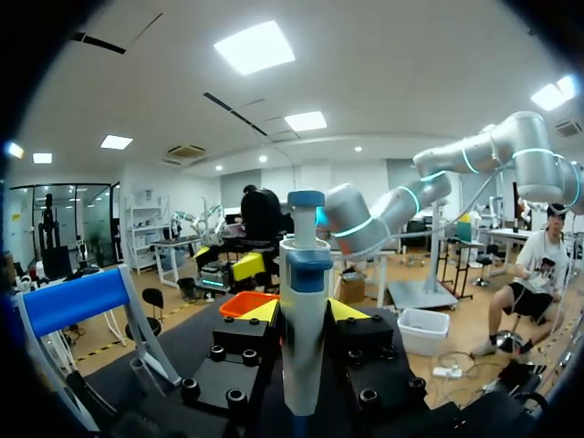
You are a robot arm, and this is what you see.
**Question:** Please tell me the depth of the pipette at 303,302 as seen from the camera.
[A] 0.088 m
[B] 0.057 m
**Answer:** A

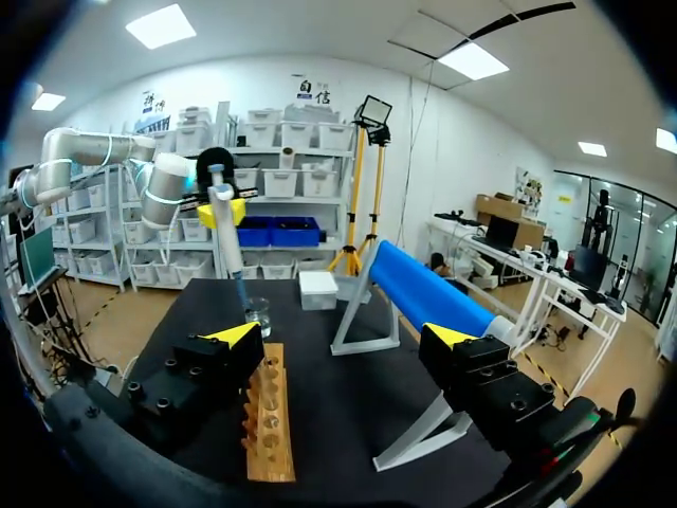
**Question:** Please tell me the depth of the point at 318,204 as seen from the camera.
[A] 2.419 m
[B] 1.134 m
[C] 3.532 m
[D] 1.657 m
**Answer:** A

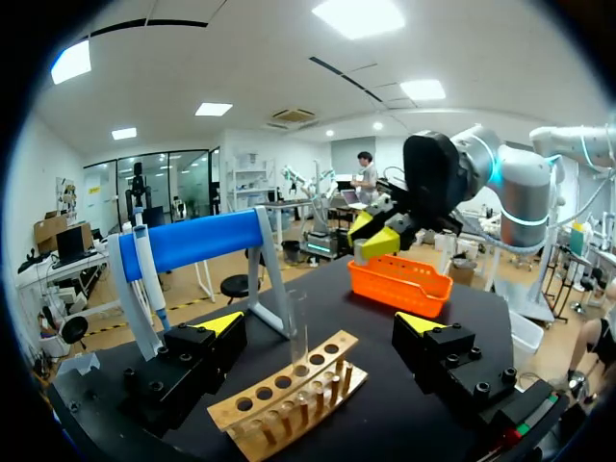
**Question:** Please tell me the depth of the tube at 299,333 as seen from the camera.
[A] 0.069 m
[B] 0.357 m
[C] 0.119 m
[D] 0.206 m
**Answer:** D

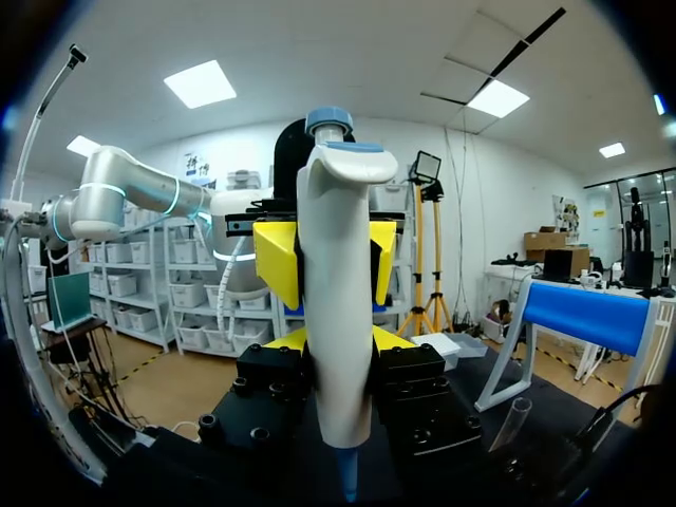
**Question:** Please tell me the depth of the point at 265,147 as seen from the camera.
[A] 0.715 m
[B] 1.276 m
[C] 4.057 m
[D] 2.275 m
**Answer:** D

